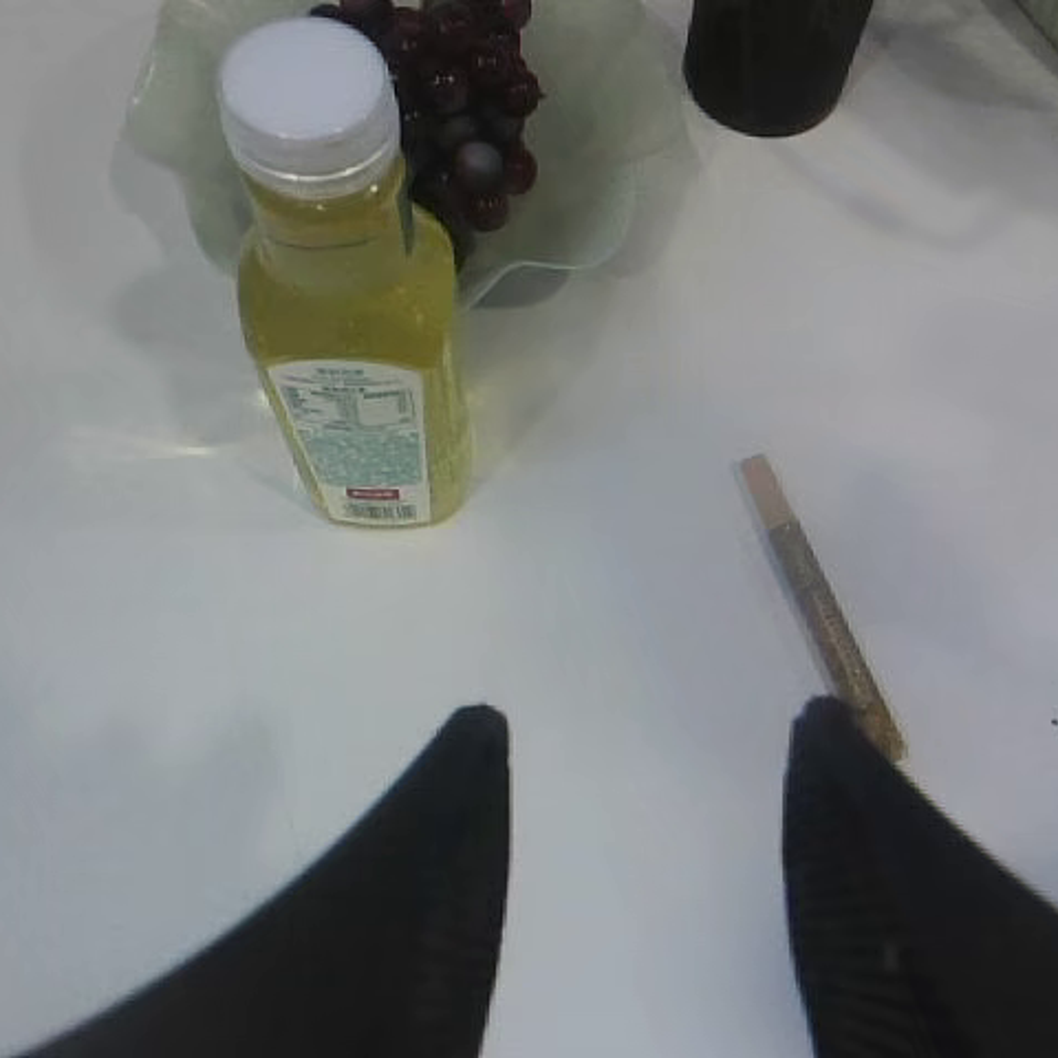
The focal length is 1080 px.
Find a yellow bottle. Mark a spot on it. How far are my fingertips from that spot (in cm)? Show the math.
Where the fingertips would meet: at (649, 778), depth ≈ 12.0 cm
Yellow bottle: at (347, 281), depth ≈ 29.2 cm
Forward = object depth − fingertip depth = 29.2 − 12.0 = 17.2 cm
Right of the fingertips ≈ -7.8 cm
Down from the fingertips ≈ -8.9 cm
Distance = √(forward² + right² + down²) = √(17.2² + (-7.8)² + (-8.9)²) = 20.9 cm
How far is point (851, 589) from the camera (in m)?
0.431
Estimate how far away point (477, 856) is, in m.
0.099
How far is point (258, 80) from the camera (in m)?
0.249
